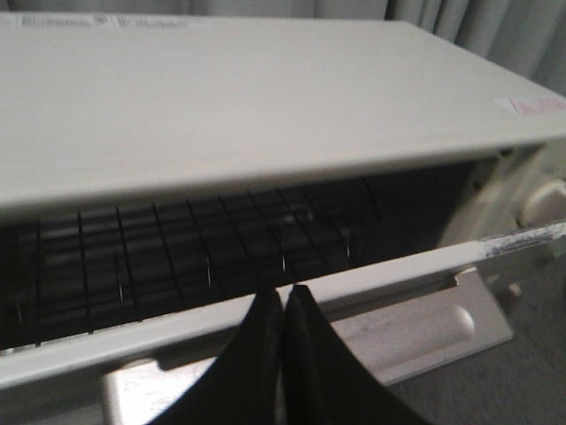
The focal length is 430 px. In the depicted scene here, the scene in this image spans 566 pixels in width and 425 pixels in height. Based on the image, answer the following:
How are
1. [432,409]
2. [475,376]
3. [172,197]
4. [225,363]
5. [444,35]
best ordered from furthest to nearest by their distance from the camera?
[444,35] > [475,376] > [432,409] > [172,197] > [225,363]

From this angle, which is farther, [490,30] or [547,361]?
[490,30]

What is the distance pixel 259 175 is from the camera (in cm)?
17.9

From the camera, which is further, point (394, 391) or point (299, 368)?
point (394, 391)

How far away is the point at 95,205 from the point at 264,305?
0.290 ft

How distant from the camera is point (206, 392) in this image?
2.64 inches

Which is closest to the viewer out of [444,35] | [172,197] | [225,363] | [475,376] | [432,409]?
[225,363]

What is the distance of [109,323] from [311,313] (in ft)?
0.741

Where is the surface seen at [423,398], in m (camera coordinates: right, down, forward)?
(0.094, 0.137, 0.296)

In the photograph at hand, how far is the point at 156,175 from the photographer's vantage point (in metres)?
0.165

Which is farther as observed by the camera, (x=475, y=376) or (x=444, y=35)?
(x=444, y=35)

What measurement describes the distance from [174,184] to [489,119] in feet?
0.563

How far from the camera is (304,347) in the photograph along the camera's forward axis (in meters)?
0.082

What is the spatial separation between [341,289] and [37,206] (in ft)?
0.393

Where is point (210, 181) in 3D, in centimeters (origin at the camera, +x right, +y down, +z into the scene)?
(-2.9, -0.5, 17.2)

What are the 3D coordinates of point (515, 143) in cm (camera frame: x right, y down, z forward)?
(11.8, -2.6, 22.4)

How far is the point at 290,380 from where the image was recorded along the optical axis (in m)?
0.088

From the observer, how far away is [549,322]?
14.37 inches

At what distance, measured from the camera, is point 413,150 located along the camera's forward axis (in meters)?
0.209

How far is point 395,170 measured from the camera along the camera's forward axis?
0.207 m

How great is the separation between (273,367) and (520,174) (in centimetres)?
21.7

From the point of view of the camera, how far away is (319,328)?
3.52 inches

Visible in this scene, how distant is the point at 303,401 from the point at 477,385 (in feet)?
0.967
